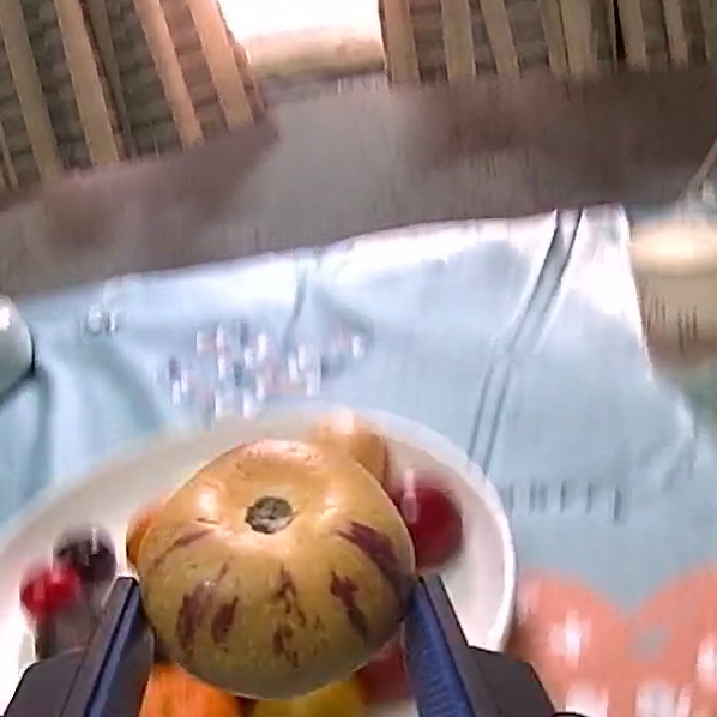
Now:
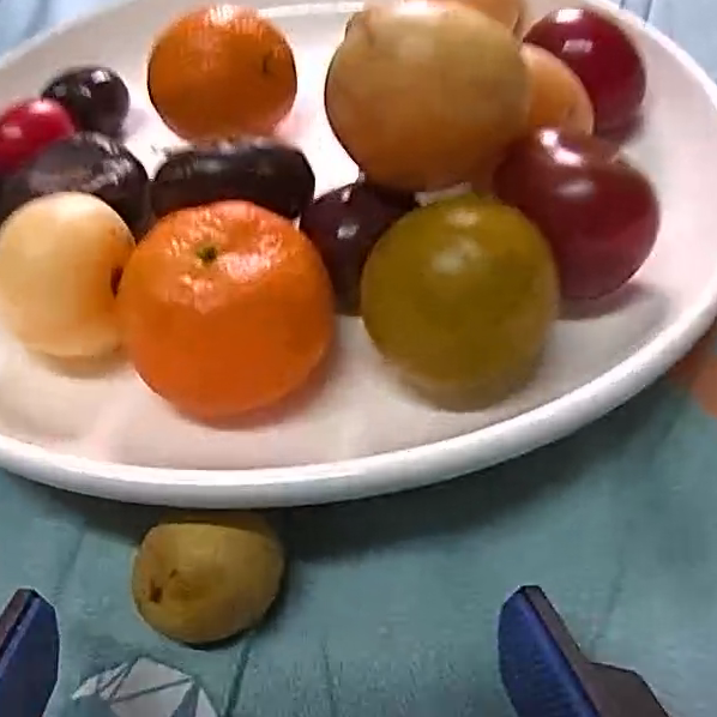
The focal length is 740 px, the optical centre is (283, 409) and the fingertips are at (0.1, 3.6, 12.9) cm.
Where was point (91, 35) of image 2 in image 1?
[85, 498]
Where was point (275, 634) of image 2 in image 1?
out of view
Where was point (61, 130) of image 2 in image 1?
[71, 592]
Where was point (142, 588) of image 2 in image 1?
out of view
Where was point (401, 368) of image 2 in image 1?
out of view
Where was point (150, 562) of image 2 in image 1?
out of view
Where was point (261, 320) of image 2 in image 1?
out of view
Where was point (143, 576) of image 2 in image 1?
out of view
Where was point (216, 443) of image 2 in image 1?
out of view
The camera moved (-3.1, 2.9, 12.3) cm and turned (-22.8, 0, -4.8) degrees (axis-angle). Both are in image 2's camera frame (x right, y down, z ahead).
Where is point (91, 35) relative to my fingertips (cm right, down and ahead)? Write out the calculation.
In image 1: (85, 498)
Lens distortion: too large to triangulate
Depth by eye ≈ 26.2 cm
Right of the camera ≈ -7.7 cm
Down from the camera ≈ -15.0 cm
From the fingertips = (right, down, depth) - fingertips = (-7.7, -15.0, 26.2) - (0.1, 3.6, 12.9) = (-7.8, -18.6, 13.3) cm
If I closed now, would that point be between the fingertips? no
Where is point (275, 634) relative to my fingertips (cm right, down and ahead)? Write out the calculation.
In image 1: out of view, so can't triangulate
Depth by eye ≈ 13.6 cm
Right of the camera ≈ -0.1 cm
Down from the camera ≈ 4.3 cm
From the fingertips = (right, down, depth) - fingertips = (-0.1, 4.3, 13.6) - (0.1, 3.6, 12.9) = (-0.2, 0.7, 0.7) cm
If I closed now, would that point be between the fingertips? yes
